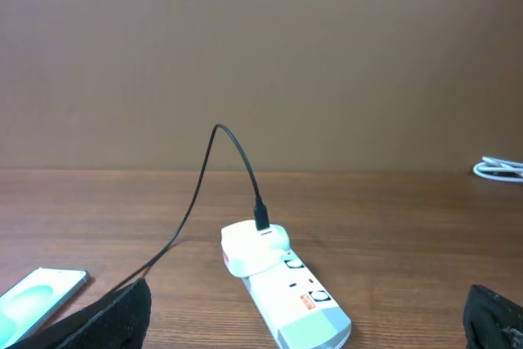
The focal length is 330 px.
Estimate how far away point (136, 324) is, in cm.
8.8
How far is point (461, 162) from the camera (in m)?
0.633
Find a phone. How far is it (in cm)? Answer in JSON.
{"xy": [21, 311], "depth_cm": 31.7}
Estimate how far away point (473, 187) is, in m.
0.576
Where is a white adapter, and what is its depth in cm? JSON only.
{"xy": [307, 321], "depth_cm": 28.6}
